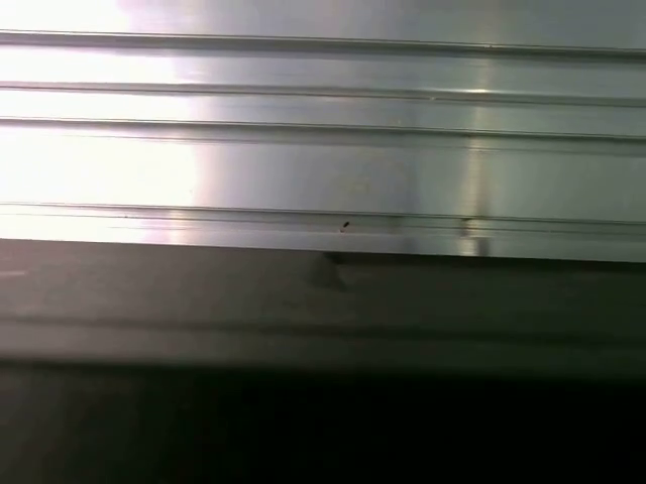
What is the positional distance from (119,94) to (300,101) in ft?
0.274

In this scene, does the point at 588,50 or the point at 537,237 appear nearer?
the point at 588,50

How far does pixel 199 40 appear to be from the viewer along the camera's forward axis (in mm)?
178

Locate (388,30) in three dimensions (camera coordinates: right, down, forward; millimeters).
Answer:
(30, -97, 178)

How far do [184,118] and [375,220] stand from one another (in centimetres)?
10.4

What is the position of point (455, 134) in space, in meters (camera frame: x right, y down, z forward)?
(0.064, -0.054, 0.191)

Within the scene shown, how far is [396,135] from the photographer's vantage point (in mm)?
190

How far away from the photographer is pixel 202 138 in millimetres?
191

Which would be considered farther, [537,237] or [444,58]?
[537,237]

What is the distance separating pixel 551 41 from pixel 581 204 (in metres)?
0.078

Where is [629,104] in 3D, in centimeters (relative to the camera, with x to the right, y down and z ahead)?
(14.2, -6.6, 18.2)

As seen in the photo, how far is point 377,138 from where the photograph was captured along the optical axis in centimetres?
19.0

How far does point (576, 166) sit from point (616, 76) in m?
0.042

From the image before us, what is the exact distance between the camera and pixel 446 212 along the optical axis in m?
0.201

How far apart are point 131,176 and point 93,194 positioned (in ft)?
0.071

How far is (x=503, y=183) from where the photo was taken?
197 millimetres

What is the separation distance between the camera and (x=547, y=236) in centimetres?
20.4

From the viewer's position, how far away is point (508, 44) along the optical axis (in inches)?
6.98

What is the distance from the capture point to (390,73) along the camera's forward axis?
0.182 metres

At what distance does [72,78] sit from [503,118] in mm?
201
